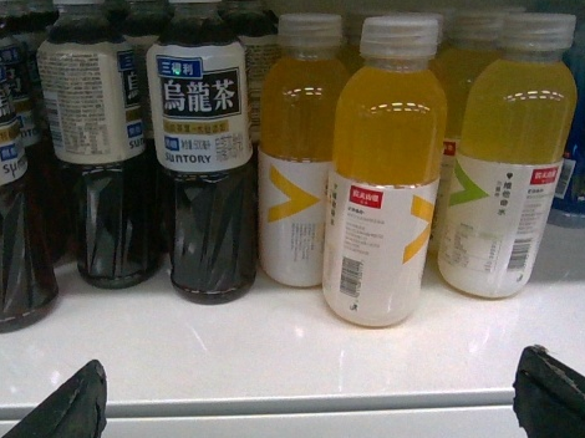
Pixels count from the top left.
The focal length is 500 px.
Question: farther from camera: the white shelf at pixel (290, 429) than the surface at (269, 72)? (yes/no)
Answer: no

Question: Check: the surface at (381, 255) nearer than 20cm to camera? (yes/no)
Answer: no

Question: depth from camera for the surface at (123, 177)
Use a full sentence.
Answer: The estimated depth of the surface at (123, 177) from the camera is 32.9cm.

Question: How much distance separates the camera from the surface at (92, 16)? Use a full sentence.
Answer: In camera coordinates, the surface at (92, 16) has a depth of 30.5cm.

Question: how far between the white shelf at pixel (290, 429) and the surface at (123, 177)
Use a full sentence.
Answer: The distance separating the white shelf at pixel (290, 429) and the surface at (123, 177) is roughly 19.3cm.

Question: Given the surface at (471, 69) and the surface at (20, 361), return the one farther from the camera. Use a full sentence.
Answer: Of the pair the surface at (471, 69) and the surface at (20, 361), the one farther out is the surface at (471, 69).

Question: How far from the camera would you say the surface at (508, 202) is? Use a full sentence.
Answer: The range from the camera to the surface at (508, 202) is 32.8cm.

